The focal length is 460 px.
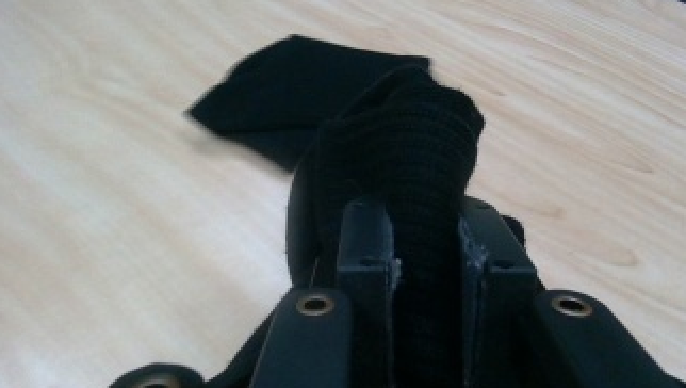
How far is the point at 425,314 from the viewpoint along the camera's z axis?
3.40 inches

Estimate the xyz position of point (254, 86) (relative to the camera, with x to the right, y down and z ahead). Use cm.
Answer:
(-5.1, -6.2, 27.6)

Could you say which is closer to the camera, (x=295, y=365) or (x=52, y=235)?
(x=295, y=365)

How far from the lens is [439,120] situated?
10.6 centimetres

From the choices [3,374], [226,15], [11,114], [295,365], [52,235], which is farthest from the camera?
[226,15]

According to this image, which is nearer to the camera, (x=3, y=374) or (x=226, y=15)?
(x=3, y=374)

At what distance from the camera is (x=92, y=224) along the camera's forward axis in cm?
24.6

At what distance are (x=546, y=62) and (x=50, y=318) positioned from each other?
0.327 m

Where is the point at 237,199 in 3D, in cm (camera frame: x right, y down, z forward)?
(-5.6, 0.3, 25.3)

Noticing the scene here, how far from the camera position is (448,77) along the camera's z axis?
30.8cm

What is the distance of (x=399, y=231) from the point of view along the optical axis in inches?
3.60

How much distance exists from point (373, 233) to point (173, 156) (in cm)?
21.6

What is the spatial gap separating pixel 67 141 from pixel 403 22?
0.238 metres

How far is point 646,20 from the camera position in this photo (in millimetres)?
345

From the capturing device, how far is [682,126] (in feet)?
0.906

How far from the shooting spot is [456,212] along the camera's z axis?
0.311 ft

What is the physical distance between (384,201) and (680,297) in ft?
0.641

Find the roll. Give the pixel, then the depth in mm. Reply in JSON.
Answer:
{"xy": [286, 90], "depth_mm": 275}
